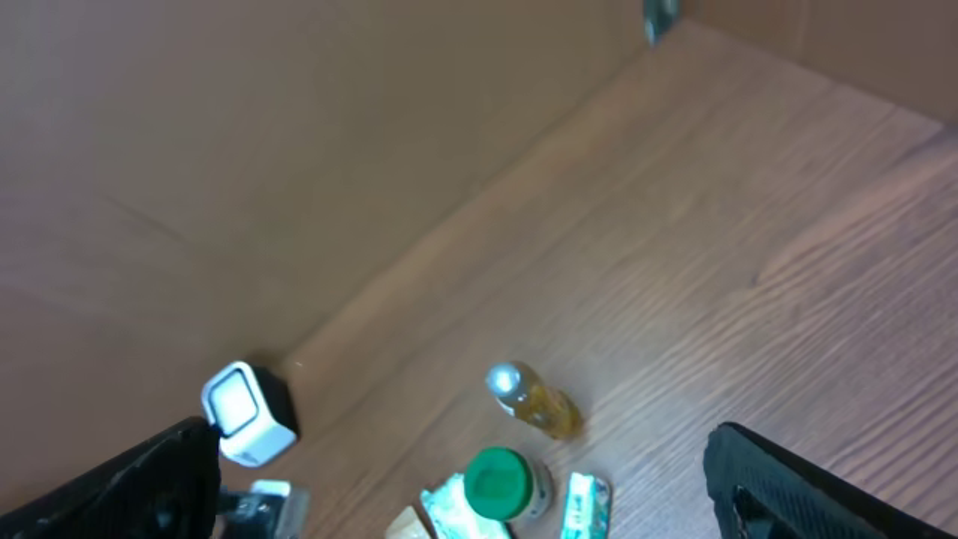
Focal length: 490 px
Operator: Relative to the hand, does the green packet at pixel (590, 491) fall on the left or right?
Robot: right
Operator: Suppose you drive the end effector forward by 0.5 meters. Would you still come up short of the green packet at pixel (590, 491)?
Robot: No
Operator: In the image seen by the wrist camera, must the arm shift upward or downward to aim at the green packet at pixel (590, 491)?
Robot: down
